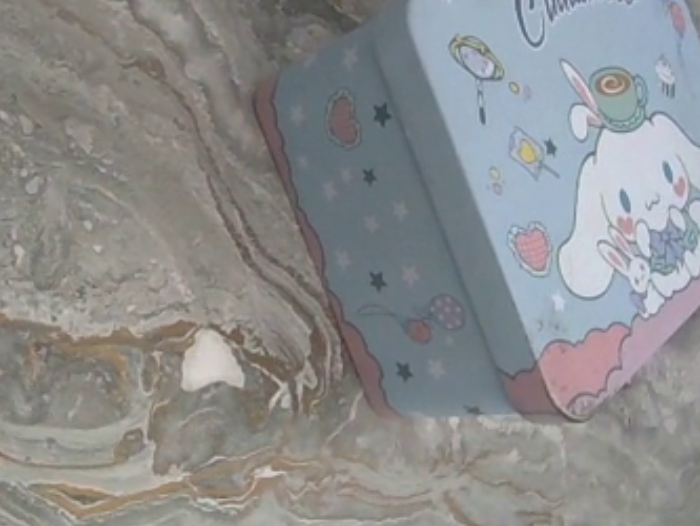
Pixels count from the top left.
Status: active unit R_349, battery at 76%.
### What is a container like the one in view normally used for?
Storing small items or treats

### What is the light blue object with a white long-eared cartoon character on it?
It is a decorated tin box with a lid.

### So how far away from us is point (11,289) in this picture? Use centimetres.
Approximately 20.8 centimeters

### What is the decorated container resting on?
It is resting on a grey, marble-patterned surface.

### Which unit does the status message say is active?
R_349

